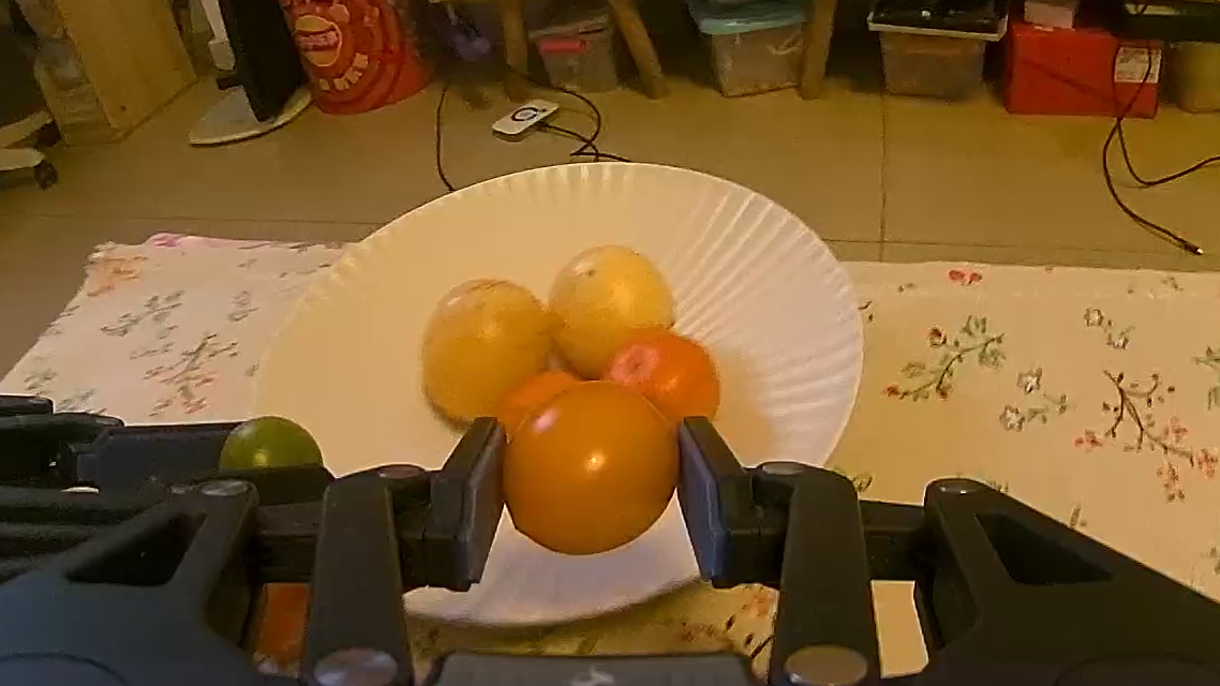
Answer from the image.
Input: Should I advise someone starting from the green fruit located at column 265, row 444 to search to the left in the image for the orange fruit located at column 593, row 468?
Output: no
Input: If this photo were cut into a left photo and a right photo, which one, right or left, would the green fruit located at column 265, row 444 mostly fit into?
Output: left
